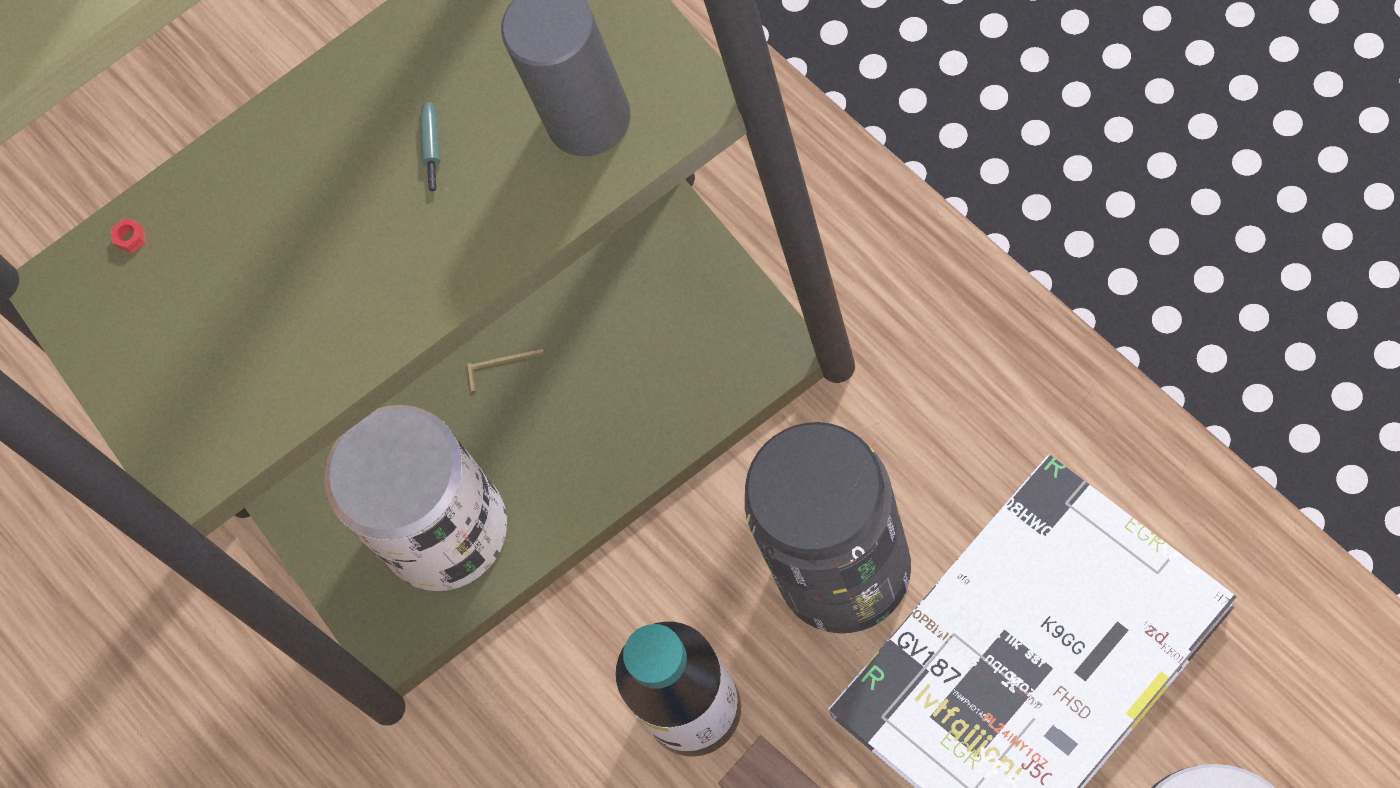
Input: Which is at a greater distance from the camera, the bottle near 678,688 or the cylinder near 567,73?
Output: The bottle.
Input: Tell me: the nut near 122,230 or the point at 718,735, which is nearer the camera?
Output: The nut near 122,230.
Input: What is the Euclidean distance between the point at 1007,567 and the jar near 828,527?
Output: 0.15 m.
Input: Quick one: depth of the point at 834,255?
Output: 1.37 m.
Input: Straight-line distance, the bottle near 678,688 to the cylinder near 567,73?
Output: 0.36 m.
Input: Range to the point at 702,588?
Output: 1.31 m.
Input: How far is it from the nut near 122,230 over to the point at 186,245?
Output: 0.03 m.
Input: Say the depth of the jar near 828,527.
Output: 1.15 m.
